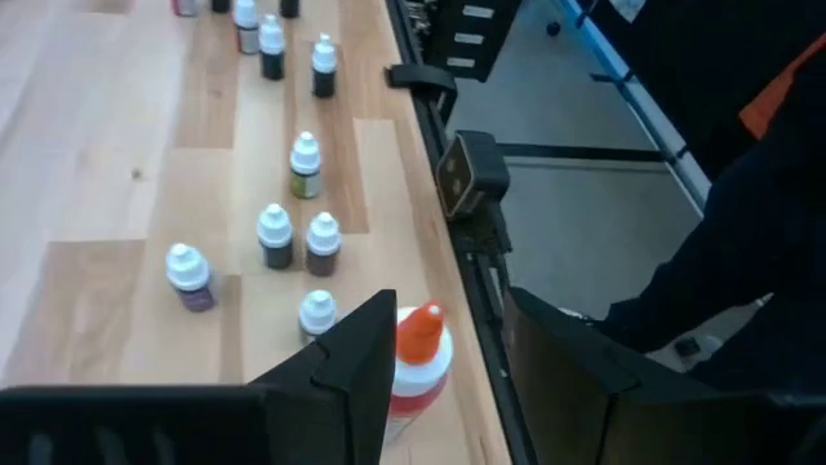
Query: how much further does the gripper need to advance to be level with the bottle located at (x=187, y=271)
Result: Approximately 8.0 centimetres.
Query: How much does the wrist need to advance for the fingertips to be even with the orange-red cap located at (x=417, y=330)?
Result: Something like 1.0 centimetres.
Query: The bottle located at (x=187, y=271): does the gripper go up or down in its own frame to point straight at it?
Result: It's down.
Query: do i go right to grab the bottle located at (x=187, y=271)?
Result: no
